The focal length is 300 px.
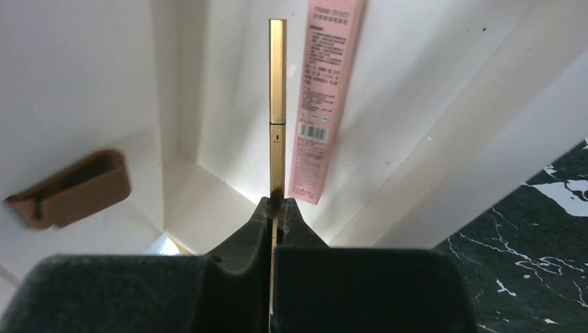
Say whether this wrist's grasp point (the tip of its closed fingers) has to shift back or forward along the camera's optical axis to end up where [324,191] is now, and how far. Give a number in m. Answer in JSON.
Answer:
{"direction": "forward", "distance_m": 0.076}

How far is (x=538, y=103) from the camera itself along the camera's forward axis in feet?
0.211

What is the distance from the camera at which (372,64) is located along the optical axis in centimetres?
15.2

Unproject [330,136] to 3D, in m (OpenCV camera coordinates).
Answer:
(0.022, -0.020, 0.181)

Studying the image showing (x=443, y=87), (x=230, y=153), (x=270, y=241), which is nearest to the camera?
(x=270, y=241)

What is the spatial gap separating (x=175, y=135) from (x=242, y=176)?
0.250ft

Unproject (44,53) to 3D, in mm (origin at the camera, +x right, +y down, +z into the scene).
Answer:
(-71, -33, 84)

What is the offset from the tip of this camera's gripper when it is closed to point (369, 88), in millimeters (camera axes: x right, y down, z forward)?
(48, -61, 11)

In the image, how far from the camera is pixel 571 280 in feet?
0.557

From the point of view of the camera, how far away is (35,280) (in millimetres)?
32

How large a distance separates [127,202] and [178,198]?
0.090m

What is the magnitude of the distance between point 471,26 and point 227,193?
0.710ft

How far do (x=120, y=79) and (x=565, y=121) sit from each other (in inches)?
5.30

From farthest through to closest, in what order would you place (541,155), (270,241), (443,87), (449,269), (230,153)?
1. (230,153)
2. (443,87)
3. (270,241)
4. (541,155)
5. (449,269)

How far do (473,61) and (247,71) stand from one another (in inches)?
5.00

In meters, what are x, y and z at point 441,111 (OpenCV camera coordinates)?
(0.073, -0.029, 0.149)

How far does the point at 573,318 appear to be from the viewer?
18.4 cm

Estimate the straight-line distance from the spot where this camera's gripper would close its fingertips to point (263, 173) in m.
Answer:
0.098

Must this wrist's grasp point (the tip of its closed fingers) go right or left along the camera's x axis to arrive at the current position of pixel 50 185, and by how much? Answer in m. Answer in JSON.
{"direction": "left", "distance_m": 0.081}

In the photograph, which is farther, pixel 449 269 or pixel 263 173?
pixel 263 173

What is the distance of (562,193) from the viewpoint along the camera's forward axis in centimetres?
14.4

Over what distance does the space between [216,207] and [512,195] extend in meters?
0.208

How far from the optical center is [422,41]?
135 mm

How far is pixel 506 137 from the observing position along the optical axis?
0.071 metres

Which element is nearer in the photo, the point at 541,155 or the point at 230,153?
the point at 541,155

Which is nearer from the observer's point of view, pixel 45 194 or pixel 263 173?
pixel 45 194

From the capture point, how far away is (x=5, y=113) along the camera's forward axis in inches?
3.33
